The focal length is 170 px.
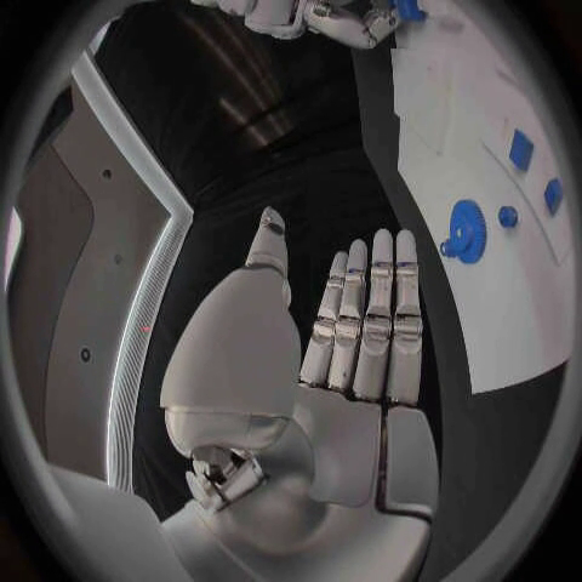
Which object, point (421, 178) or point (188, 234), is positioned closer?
point (421, 178)

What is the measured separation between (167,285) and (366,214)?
1.76 metres

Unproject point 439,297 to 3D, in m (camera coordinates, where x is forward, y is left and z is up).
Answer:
(0.226, -0.263, -0.009)

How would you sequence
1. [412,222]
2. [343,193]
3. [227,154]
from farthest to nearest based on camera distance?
[227,154], [343,193], [412,222]

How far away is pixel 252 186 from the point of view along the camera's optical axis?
4.157ft

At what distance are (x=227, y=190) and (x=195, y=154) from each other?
1.348ft

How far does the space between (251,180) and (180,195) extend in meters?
0.84

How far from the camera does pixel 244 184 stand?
4.396 ft

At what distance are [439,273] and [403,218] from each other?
0.17 m

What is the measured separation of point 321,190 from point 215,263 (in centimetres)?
84.3

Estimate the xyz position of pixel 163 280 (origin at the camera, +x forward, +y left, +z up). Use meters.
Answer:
(1.363, 1.311, 0.089)

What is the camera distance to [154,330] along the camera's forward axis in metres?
1.26

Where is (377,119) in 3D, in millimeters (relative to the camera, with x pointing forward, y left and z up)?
(327, -237, 386)

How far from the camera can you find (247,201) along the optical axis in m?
1.22

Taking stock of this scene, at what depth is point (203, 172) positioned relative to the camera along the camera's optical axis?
1252 millimetres

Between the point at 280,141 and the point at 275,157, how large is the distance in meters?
0.12

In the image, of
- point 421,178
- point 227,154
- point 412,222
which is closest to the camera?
point 421,178

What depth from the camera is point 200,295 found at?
1084 mm

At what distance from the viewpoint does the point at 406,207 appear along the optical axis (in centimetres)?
30.1

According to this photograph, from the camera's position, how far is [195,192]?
4.665 feet

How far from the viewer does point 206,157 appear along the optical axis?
1.13 m

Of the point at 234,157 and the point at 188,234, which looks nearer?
the point at 234,157

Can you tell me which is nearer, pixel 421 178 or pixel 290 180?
pixel 421 178
